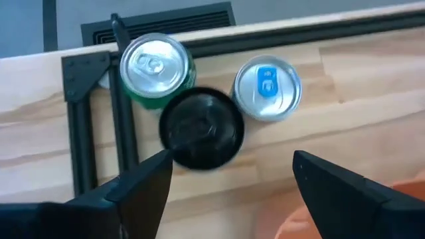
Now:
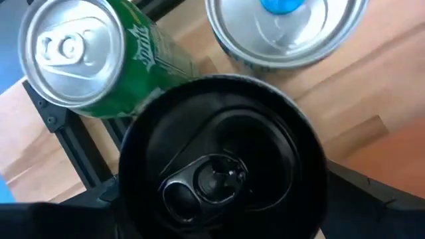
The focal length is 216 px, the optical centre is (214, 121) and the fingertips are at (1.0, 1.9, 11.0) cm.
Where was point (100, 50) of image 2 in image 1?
[168, 73]
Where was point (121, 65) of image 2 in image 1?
[178, 86]
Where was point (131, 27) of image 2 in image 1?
[190, 69]
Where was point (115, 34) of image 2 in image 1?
[181, 69]
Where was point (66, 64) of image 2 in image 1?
[147, 72]
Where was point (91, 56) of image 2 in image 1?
[163, 74]
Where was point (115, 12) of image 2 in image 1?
[186, 59]
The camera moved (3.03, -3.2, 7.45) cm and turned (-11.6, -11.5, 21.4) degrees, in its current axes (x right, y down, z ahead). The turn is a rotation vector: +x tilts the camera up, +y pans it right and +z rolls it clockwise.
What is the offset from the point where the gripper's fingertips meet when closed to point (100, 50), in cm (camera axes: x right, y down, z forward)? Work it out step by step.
Same point in image 1: (168, 73)
Lens distortion: small
Without the rotation = (168, 73) rotated by (11.6, 11.5, -21.4) degrees = (187, 41)
Disparity in x = 187 − 100 = 87 px
Pixels from centre = 187 − 214 = -27 px
Depth = (focal length × move right − pixels from centre × move ahead) / disparity = (216 × 3.03 − (-27) × 7.45) / 87 = (654.48 − (-201.15)) / 87 = 855.63 / 87 = 9.8 cm
Right of the camera = (x − centre x) × depth / focal length = (100 − 214) × 9.8 / 216 = -5.2 cm
Down from the camera = (y − centre y) × depth / focal length = (50 − 121) × 9.8 / 216 = -3.2 cm
Offset = (right, down, depth) − fingertips = (-5.2, -3.2, 9.8) − (1.0, 1.9, 11.0) = (-6.2, -5.1, -1.2) cm
Between the fingers? no
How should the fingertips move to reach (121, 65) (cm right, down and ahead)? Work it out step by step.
Same point in image 1: (178, 86)
Lens distortion: small
Without the rotation = (178, 86) rotated by (11.6, 11.5, -21.4) degrees = (201, 49)
Disparity in x = 201 − 121 = 80 px
Pixels from centre = 201 − 214 = -13 px
Depth = (focal length × move right − pixels from centre × move ahead) / disparity = (216 × 3.03 − (-13) × 7.45) / 80 = (654.48 − (-96.85)) / 80 = 751.33 / 80 = 9.4 cm
Right of the camera = (x − centre x) × depth / focal length = (121 − 214) × 9.4 / 216 = -4.0 cm
Down from the camera = (y − centre y) × depth / focal length = (65 − 121) × 9.4 / 216 = -2.4 cm
Offset = (right, down, depth) − fingertips = (-4.0, -2.4, 9.4) − (1.0, 1.9, 11.0) = (-5.0, -4.3, -1.6) cm
Between the fingers? no
